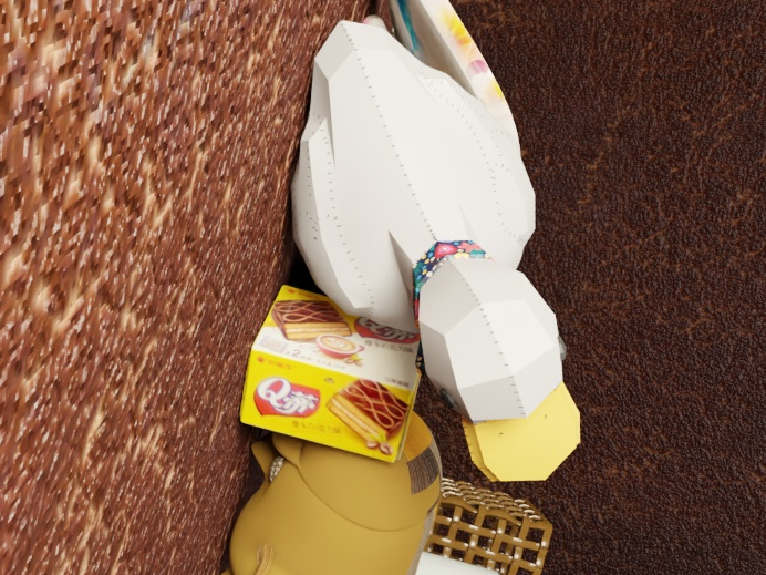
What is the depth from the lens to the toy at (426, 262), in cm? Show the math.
Edge pixels: (307, 117), (579, 428)
Real size across the view ≈ 23.4 cm
Size in the image = √((579 - 307)² + (428 - 117)²) = 413 px
Focal length ≈ 1020 px
Depth = focal length × real size / size in the image = 1020 × 23.4 / 413 = 57.8 cm
